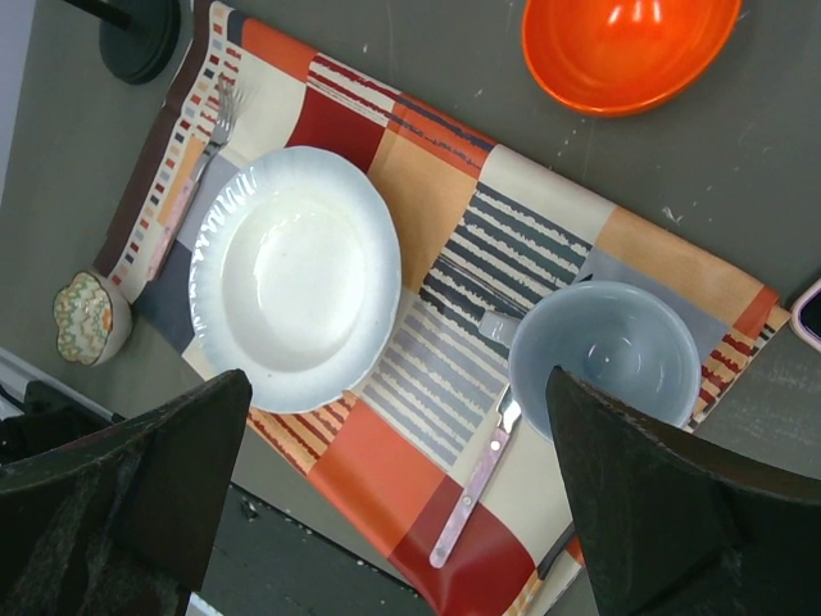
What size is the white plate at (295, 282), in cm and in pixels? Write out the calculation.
Actual span ≈ 20.5 cm
Edges: (263, 408), (327, 152)
Span in the image = √((327 − 263)² + (408 − 152)²) = 264 px
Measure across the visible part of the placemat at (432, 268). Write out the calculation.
Actual span ≈ 30.1 cm
Edges: (317, 487), (498, 145)
Span in the image = √((498 − 317)² + (487 − 145)²) = 387 px
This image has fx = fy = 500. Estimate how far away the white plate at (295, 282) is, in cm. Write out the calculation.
Distance = focal length × actual span ÷ span in the image = 500 × 20.5 ÷ 264 = 38.8 cm
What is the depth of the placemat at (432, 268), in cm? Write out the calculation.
Distance = focal length × actual span ÷ span in the image = 500 × 30.1 ÷ 387 = 38.9 cm
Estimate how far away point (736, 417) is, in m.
0.29
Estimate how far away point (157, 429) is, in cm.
9.6
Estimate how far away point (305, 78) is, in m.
0.43
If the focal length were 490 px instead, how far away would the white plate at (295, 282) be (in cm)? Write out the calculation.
Distance = focal length × actual span ÷ span in the image = 490 × 20.5 ÷ 264 = 38.0 cm
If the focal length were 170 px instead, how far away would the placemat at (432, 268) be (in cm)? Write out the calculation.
Distance = focal length × actual span ÷ span in the image = 170 × 30.1 ÷ 387 = 13.2 cm
